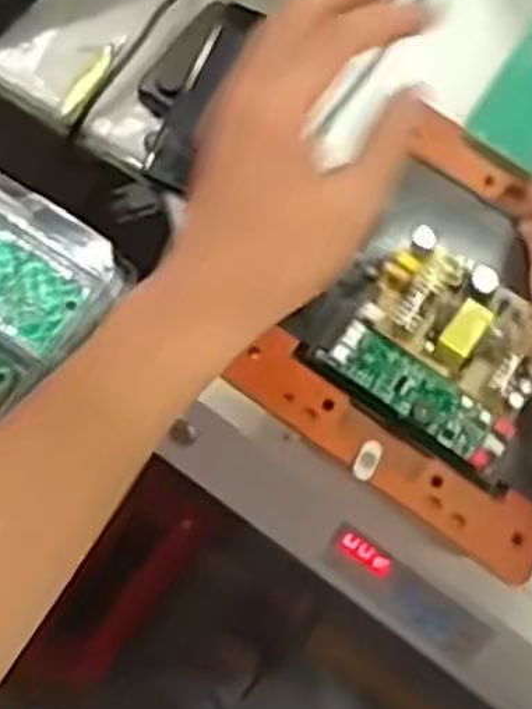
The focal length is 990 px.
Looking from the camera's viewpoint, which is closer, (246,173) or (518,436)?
(246,173)

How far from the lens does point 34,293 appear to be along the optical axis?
2.628 ft

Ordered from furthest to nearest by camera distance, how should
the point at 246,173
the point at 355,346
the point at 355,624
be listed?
1. the point at 355,624
2. the point at 355,346
3. the point at 246,173

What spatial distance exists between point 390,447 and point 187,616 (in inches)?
39.43

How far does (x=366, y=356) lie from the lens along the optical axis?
0.53 m

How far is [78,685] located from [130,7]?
978 millimetres

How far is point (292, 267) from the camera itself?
15.60 inches

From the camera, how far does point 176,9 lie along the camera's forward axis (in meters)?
0.81

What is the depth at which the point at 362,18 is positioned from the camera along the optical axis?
37.8 cm

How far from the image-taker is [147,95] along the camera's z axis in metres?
0.82

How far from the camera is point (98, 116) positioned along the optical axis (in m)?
0.82

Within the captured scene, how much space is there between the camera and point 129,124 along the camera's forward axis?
2.705ft

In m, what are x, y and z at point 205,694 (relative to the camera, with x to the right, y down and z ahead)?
(-0.084, 0.479, 1.450)

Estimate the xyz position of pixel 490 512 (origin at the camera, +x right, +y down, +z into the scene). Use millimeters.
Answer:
(117, 82, 518)

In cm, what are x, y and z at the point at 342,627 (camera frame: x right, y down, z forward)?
(11.0, 38.4, 143.1)

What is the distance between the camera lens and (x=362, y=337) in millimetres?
533

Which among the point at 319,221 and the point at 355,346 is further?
the point at 355,346

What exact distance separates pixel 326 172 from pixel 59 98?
519mm

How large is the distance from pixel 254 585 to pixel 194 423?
2.878 feet

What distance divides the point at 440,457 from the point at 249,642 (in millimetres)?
990

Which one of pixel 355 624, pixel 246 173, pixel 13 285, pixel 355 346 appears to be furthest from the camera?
pixel 355 624

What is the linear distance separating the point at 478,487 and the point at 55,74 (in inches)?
20.99
